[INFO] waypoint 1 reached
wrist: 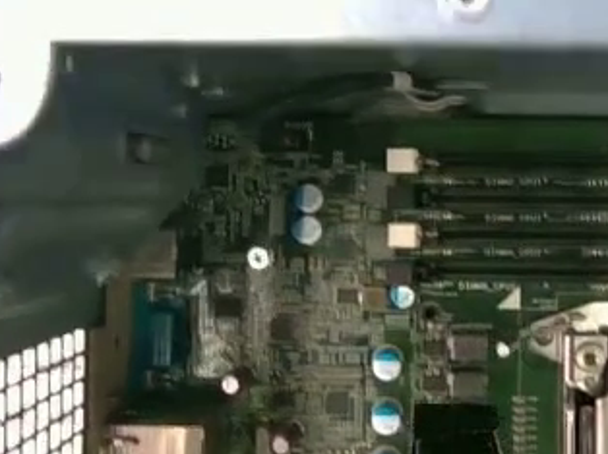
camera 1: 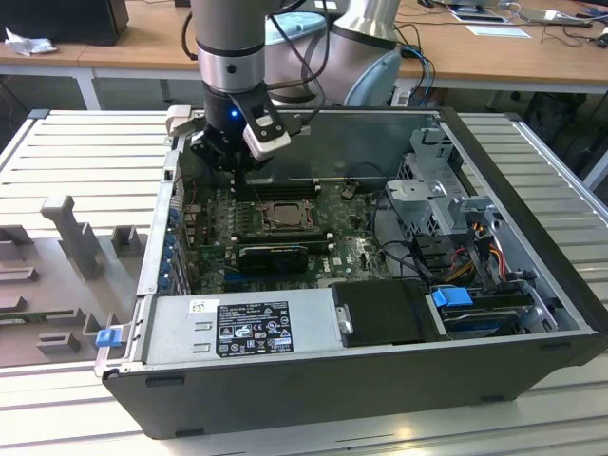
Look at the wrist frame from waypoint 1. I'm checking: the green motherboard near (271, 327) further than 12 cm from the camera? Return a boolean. True
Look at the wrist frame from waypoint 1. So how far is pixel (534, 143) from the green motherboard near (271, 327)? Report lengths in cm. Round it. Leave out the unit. 9
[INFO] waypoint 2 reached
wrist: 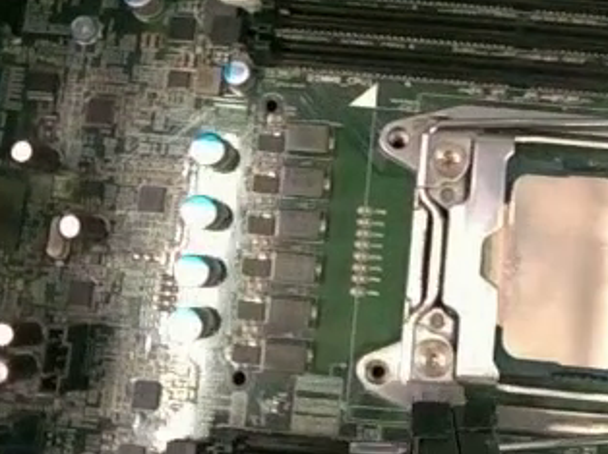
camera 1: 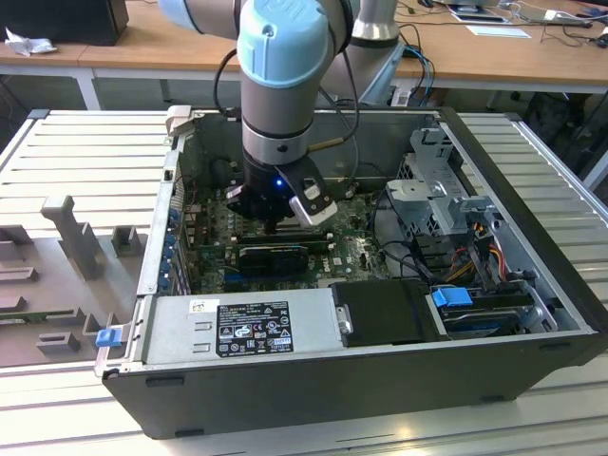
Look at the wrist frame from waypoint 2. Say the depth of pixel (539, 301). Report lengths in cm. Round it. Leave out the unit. 17
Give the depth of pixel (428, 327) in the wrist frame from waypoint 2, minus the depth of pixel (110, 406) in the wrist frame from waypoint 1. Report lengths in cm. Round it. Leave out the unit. -3
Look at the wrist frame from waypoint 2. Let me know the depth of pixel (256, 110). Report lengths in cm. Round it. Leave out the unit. 19
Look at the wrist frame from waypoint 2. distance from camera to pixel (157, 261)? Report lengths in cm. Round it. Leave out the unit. 19
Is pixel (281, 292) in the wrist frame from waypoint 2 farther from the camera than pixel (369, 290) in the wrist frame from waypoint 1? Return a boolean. False
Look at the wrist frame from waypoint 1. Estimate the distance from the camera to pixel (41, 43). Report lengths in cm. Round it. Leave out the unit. 8
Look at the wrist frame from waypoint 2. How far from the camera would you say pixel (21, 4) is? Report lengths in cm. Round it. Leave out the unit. 20
